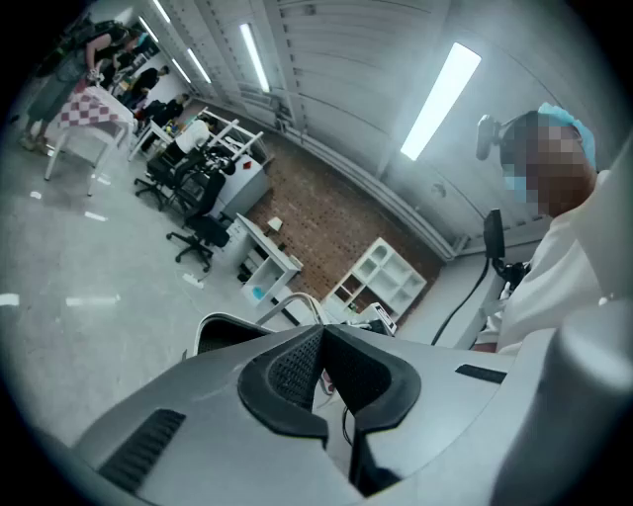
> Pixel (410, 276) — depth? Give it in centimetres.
200.0 centimetres
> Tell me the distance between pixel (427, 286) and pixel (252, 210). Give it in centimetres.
341.1 centimetres
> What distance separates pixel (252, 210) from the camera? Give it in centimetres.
265.0 centimetres
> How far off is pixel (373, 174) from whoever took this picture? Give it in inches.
94.8 inches
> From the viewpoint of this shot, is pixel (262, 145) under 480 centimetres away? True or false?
true
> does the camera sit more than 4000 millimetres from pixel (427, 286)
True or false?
false
